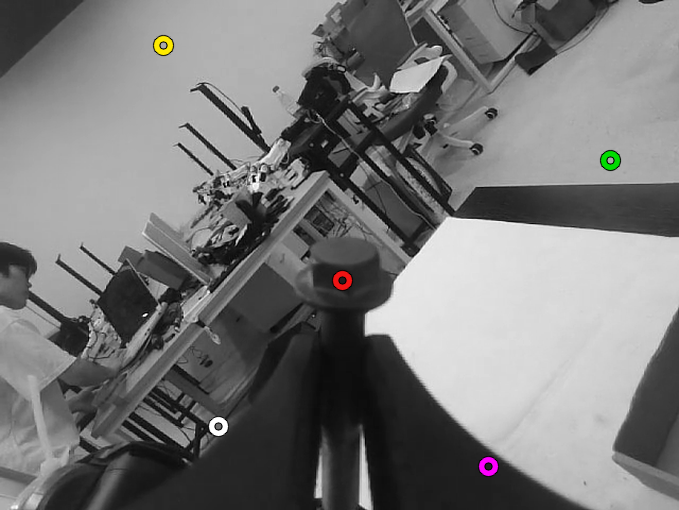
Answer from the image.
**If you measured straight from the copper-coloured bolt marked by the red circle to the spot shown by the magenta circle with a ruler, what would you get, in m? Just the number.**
0.04

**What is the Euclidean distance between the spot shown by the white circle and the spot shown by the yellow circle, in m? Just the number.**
3.41

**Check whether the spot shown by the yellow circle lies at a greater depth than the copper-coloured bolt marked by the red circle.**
yes

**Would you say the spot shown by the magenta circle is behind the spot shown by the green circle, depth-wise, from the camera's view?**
no

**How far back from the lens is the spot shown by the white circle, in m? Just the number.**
3.00

